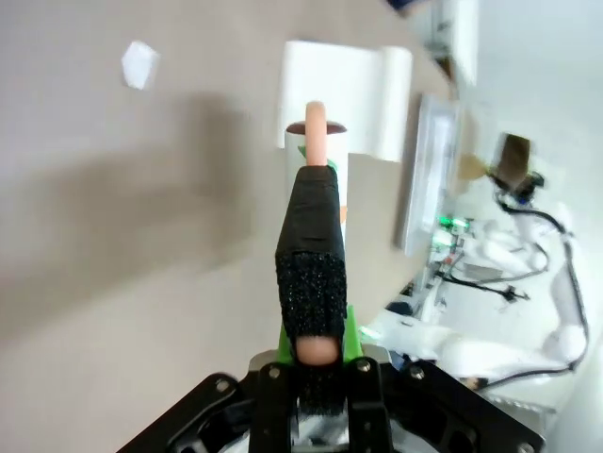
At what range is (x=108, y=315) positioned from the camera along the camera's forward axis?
19.8 cm

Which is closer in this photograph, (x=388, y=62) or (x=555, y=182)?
(x=388, y=62)

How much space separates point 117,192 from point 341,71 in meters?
0.221

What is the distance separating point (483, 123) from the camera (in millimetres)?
3292

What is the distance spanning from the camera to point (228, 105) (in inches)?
9.59

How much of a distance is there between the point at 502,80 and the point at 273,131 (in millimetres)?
3885

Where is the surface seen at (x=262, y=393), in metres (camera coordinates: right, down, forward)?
(-0.014, 0.046, 0.099)

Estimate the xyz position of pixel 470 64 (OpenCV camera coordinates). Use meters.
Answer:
(0.748, -0.826, 1.292)

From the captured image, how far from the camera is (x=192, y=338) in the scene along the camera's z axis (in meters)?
0.273

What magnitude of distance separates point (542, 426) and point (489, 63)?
14.721 feet

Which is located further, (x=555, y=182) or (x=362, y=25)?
(x=555, y=182)

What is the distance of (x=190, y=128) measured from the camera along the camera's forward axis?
8.71 inches

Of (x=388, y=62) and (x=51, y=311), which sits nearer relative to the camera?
(x=51, y=311)

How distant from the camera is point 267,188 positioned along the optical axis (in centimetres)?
31.2

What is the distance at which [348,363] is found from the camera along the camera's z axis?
0.371 ft

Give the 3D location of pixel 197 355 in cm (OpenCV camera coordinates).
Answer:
(-9.9, 9.9, 28.2)

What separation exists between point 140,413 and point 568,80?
4.226 m

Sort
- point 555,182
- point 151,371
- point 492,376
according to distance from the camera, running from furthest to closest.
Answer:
point 555,182
point 492,376
point 151,371

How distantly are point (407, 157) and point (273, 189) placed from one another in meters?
0.433

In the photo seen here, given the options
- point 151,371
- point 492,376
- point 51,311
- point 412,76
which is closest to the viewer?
point 51,311

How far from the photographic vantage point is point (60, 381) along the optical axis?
0.169 m

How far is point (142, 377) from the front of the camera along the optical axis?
23.2 cm
